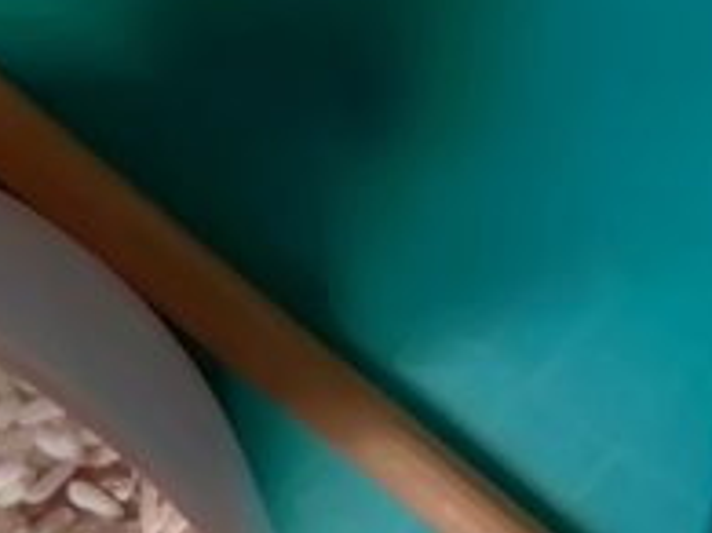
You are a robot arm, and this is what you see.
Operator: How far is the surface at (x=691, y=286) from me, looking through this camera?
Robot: 11.9 centimetres.
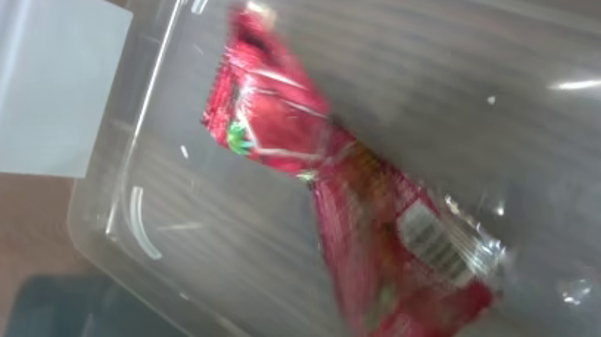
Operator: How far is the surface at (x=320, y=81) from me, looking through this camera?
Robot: 21.1 centimetres.
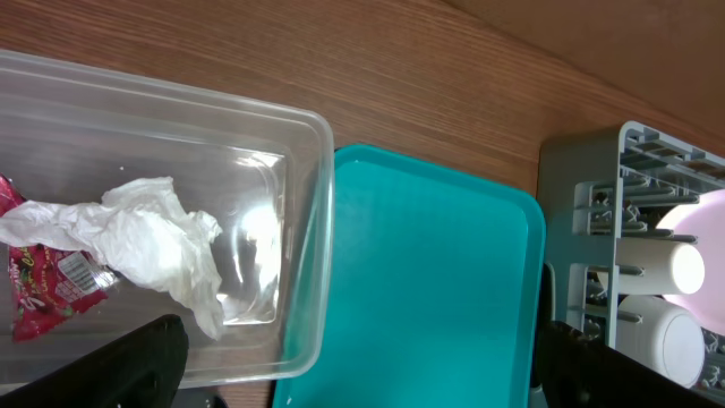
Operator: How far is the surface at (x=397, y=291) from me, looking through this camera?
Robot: 39.4 centimetres.
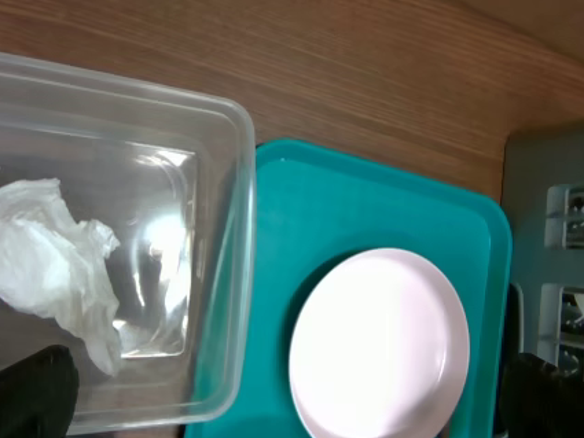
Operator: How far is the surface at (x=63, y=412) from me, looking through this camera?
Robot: 9.1 centimetres.
